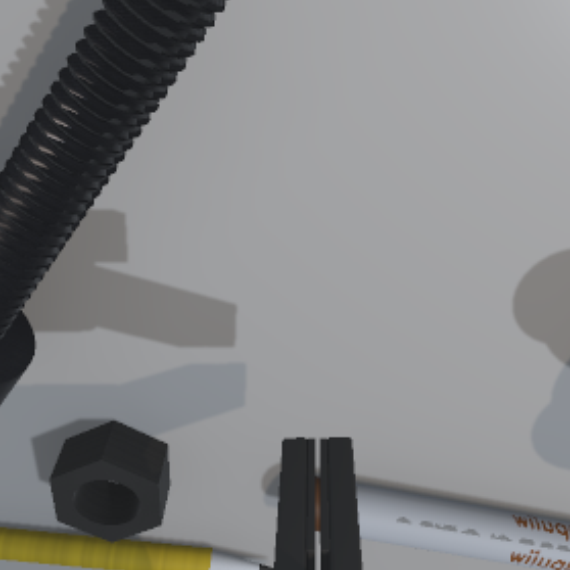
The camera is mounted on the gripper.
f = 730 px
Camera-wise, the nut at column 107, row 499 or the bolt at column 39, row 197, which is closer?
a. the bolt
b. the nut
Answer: a
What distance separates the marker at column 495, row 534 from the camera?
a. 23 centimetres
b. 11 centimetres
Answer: a
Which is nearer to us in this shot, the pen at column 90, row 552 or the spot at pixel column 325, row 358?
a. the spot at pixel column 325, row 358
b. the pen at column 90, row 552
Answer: a
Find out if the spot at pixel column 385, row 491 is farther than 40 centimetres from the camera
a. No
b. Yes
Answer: a
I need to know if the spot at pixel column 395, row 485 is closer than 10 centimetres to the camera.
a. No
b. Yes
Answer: a
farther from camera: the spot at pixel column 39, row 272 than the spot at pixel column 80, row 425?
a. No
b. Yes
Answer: a
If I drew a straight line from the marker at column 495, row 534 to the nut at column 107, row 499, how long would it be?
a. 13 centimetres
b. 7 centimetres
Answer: a
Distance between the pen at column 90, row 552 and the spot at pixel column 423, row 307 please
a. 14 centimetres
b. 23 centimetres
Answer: a
